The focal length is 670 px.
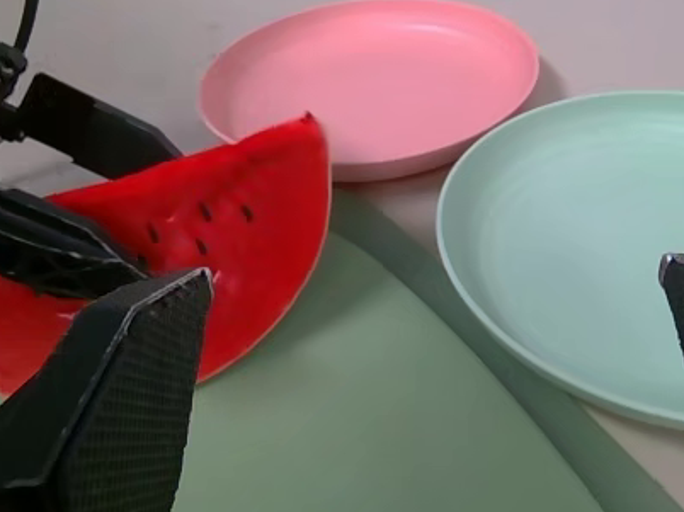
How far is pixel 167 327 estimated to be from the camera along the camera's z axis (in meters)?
0.09

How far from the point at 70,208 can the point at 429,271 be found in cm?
13.9

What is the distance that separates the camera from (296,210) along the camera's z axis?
0.803ft

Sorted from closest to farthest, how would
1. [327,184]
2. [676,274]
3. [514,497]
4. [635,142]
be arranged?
[676,274] < [514,497] < [327,184] < [635,142]

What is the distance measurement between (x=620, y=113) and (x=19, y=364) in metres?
0.29

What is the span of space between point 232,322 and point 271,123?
166 millimetres

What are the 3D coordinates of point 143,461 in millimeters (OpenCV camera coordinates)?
(-22, 23, 77)

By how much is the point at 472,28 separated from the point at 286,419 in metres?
0.30

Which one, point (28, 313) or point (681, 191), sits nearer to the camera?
point (28, 313)

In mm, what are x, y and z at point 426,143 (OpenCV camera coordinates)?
(43, -58, 342)

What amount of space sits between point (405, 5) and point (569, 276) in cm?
26.0

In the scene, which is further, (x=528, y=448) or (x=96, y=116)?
(x=96, y=116)

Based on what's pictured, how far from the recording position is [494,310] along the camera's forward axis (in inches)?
10.09

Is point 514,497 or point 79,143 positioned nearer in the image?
point 514,497

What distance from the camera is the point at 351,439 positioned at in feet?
0.74

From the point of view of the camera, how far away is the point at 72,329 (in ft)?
0.25

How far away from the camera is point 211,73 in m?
0.40

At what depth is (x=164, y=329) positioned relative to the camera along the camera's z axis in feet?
0.28

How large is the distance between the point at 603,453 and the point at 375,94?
250 millimetres

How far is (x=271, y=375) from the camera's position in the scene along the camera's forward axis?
0.25 m

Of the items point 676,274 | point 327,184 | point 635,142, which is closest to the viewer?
point 676,274

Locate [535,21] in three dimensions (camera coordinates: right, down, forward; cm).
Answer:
(13.0, -15.9, 44.3)

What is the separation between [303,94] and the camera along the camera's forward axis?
405mm
